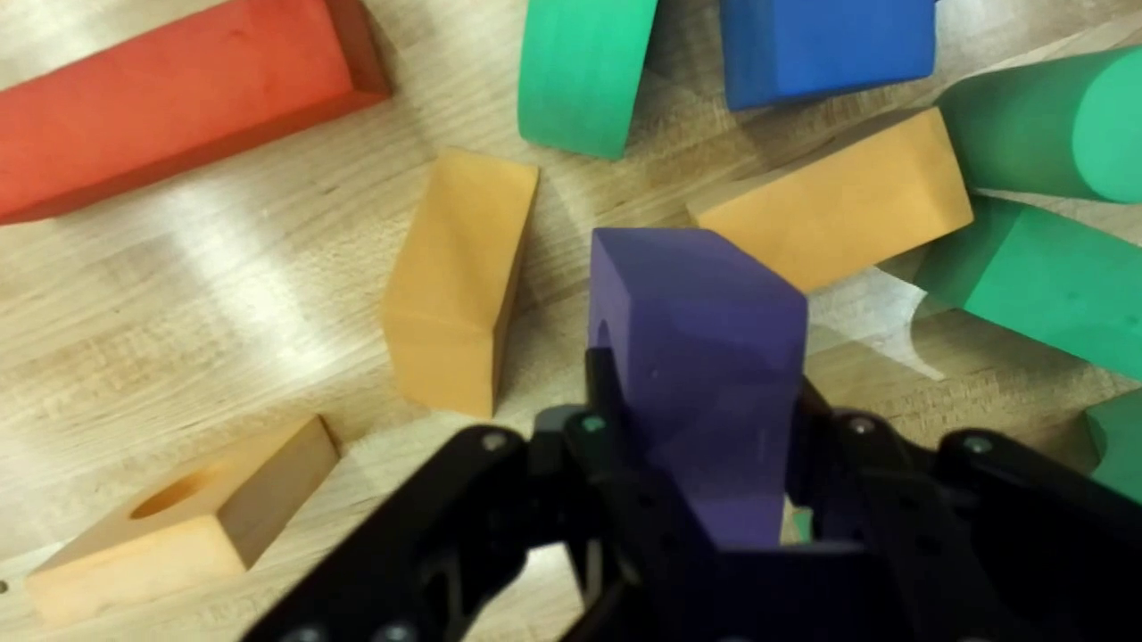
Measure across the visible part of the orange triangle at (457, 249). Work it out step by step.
Physical size ≈ 10.1 cm
Edge pixels: (428, 407), (476, 153)
Apparent size = √((476 − 428)² + (407 − 153)²) = 258 px
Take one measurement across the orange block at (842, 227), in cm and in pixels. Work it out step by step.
Physical size ≈ 4.0 cm
Edge pixels: (811, 154), (861, 270)
Apparent size = √((861 − 811)² + (270 − 154)²) = 126 px
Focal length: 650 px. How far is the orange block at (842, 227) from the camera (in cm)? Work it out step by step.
Depth = focal length × physical size ÷ apparent size = 650 × 4.0 ÷ 126 = 20.6 cm
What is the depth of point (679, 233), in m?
0.200
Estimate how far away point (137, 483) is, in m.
0.289
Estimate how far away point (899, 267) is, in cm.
24.4
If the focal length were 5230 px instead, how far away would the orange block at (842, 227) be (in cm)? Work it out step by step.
Depth = focal length × physical size ÷ apparent size = 5230 × 4.0 ÷ 126 = 166.0 cm
